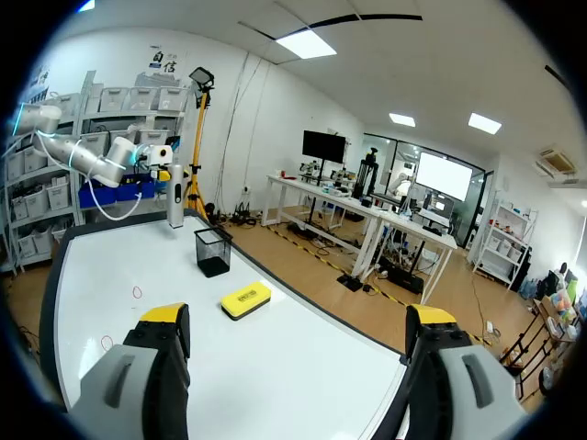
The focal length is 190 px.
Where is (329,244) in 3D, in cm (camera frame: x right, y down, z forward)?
(49.4, 34.2, 263.2)

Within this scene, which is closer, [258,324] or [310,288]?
[258,324]

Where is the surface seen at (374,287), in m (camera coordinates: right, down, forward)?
(0.836, 0.703, 1.796)

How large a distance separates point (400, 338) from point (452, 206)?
1419mm

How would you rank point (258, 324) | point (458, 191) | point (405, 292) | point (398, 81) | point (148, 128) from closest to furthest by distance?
1. point (258, 324)
2. point (148, 128)
3. point (458, 191)
4. point (405, 292)
5. point (398, 81)

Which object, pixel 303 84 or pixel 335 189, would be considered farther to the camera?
pixel 303 84

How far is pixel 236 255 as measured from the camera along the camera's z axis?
0.553m

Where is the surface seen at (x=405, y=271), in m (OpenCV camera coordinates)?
(1.402, 0.640, 2.075)

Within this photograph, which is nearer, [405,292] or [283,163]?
[405,292]

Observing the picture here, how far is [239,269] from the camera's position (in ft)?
1.613

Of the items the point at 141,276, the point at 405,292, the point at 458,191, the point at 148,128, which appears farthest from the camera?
the point at 405,292

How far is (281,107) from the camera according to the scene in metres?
2.938

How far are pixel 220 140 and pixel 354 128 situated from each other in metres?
3.949

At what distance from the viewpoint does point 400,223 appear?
152.2 cm

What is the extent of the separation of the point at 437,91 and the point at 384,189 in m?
3.605

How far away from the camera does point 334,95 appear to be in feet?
11.656

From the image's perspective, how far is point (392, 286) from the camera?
186.1cm

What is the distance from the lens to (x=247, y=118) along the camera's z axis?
8.434 ft

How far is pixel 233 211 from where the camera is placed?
2.996 metres

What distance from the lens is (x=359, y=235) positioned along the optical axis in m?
3.215

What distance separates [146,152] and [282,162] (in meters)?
3.073

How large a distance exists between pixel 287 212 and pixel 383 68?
2.965 meters

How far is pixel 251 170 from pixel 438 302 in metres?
3.211
